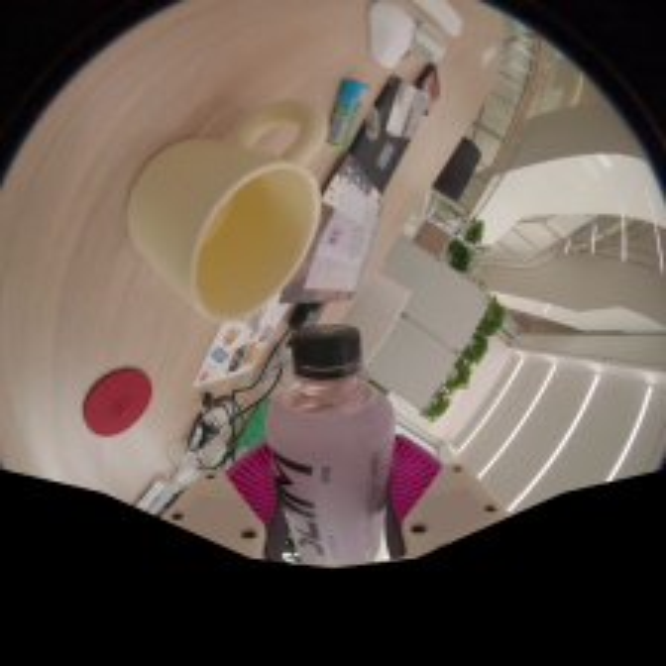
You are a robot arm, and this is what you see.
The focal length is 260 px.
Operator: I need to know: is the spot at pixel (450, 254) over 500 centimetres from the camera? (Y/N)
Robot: N
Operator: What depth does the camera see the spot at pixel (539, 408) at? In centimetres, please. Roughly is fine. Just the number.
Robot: 506
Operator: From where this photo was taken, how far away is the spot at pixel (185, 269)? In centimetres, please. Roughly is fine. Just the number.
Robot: 9
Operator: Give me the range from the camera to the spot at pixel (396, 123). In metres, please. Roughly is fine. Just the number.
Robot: 0.27
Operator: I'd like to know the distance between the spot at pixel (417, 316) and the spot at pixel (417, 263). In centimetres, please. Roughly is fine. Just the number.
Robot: 62
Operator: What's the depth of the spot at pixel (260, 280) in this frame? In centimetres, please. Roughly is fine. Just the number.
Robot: 15
